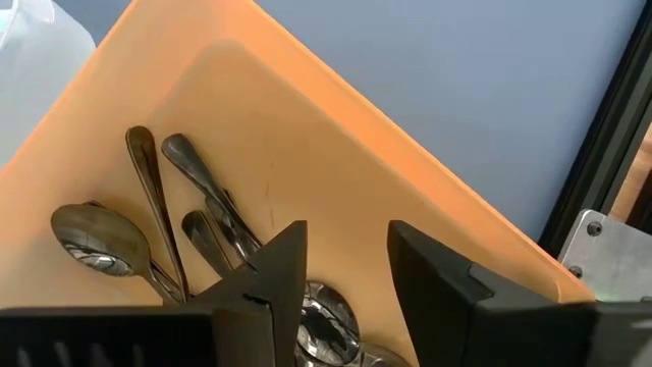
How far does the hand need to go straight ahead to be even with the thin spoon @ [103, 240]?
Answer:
63 mm more.
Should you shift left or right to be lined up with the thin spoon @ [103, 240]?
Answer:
Left, judging by the image.
